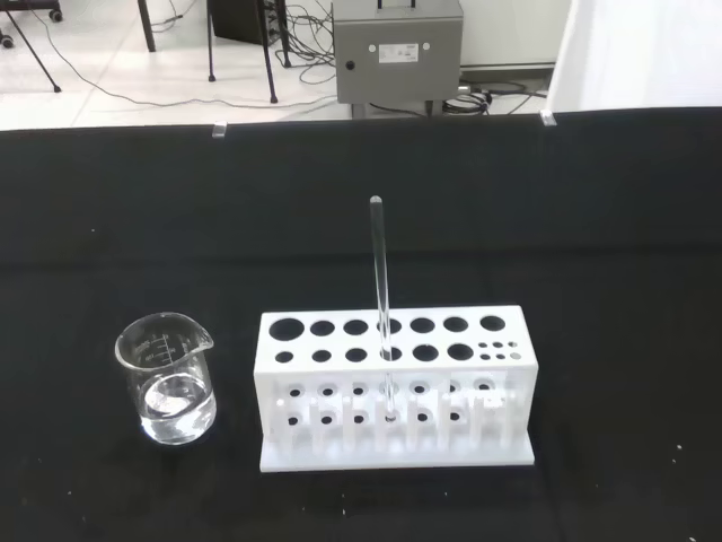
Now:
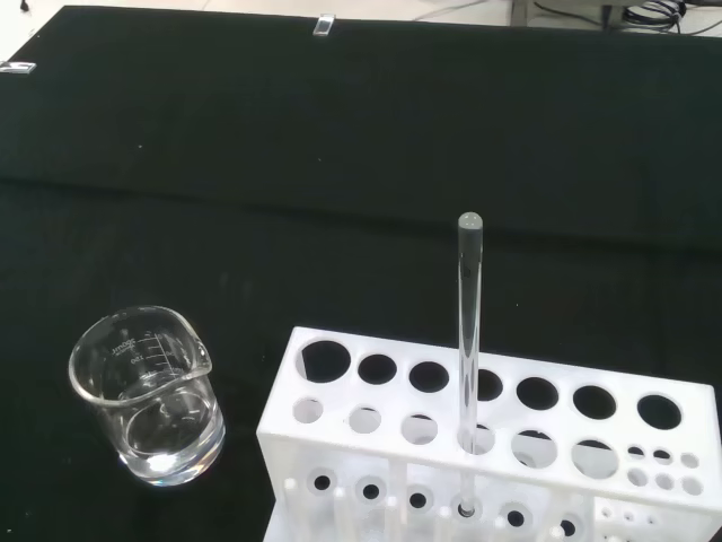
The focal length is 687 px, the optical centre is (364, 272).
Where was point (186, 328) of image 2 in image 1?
[192, 323]
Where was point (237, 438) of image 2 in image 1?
[223, 411]
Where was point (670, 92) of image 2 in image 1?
[478, 153]
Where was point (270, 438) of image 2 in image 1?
[264, 375]
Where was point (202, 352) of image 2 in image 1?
[204, 335]
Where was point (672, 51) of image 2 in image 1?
[476, 126]
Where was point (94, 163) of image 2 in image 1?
[57, 246]
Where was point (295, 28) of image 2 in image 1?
[196, 133]
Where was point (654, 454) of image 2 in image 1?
[493, 344]
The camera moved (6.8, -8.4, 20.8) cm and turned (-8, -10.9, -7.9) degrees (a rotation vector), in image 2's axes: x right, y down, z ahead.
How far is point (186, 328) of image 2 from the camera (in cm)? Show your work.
In image 1: (192, 323)
Lens distortion: small
Corrected for the turn = (192, 323) rotated by (8, 10.9, 7.9) degrees = (327, 212)
Disparity in x = 327 − 186 = 141 px
Pixels from centre = 327 − 364 = -37 px
Depth = (focal length × move right − pixels from centre × move ahead) / disparity = (687 × 6.8 − (-37) × 20.8) / 141 = (4671.6 − (-769.6)) / 141 = 5441.2 / 141 = 38.6 cm
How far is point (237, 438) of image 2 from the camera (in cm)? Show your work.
In image 1: (223, 411)
Lens distortion: small
Corrected for the turn = (223, 411) rotated by (8, 10.9, 7.9) degrees = (346, 300)
Disparity in y = 300 − 438 = -138 px
Pixels from centre = 300 − 272 = 28 px
Depth = (focal length × move down − pixels from centre × move ahead) / disparity = (687 × (-8.4) − 28 × 20.8) / (-138) = (-5770.8 − 582.4) / (-138) = -6353.2 / (-138) = 46.0 cm
